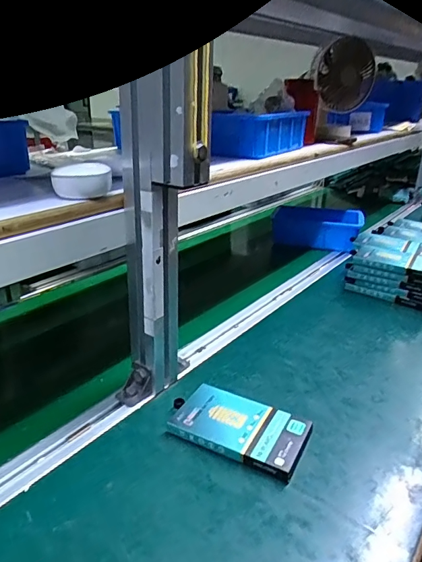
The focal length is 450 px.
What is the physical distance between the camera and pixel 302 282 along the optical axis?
0.839 meters

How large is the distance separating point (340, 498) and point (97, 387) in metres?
0.305

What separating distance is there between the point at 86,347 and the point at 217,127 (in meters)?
0.560

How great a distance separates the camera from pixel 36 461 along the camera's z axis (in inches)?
17.59

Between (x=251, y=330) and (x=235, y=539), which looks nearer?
(x=235, y=539)

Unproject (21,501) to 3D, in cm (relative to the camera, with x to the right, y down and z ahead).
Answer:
(-16.6, 19.4, 39.4)

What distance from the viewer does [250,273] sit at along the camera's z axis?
138.9 centimetres

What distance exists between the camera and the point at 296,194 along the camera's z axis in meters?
1.479

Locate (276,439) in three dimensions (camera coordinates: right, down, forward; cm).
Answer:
(6.6, 16.0, 45.4)

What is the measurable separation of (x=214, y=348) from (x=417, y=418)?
0.263 meters

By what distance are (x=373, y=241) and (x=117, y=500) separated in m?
0.646

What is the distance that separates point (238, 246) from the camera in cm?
135.3

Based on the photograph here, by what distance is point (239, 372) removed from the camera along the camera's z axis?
584mm

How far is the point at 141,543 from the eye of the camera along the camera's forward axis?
0.365m

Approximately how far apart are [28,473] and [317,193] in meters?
1.396

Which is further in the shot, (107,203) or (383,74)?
(383,74)

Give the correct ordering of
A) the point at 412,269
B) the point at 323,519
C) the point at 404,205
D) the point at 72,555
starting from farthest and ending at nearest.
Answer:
the point at 404,205
the point at 412,269
the point at 323,519
the point at 72,555

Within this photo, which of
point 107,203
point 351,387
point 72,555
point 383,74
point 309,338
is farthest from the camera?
point 383,74

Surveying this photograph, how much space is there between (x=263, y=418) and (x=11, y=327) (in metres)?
0.474

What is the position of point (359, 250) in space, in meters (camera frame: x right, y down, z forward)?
(0.268, -0.055, 0.811)

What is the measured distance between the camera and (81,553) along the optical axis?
1.168ft

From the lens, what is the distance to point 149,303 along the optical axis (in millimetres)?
488

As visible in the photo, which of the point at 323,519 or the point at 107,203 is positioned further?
the point at 107,203
